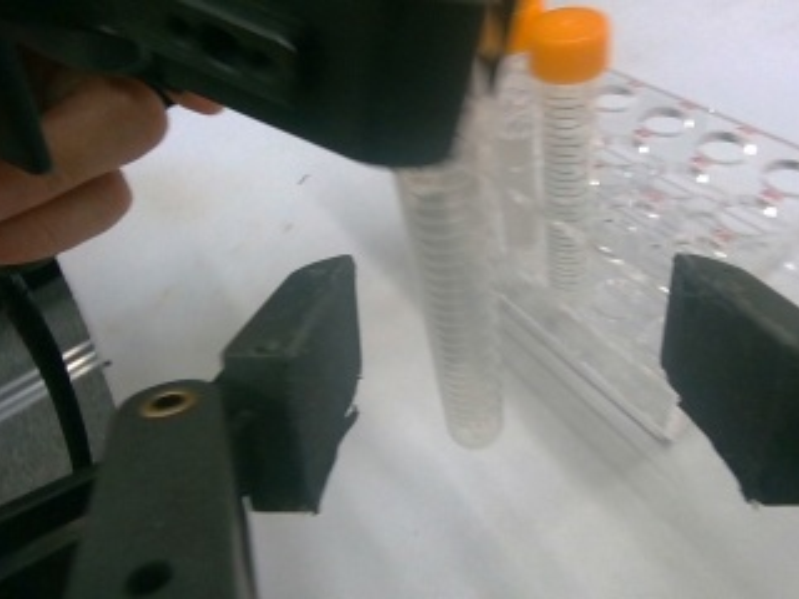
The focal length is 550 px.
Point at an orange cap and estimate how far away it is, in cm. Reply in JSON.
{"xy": [573, 31], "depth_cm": 13.3}
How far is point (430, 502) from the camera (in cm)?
18.5
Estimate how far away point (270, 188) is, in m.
0.314
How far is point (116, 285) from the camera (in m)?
0.276
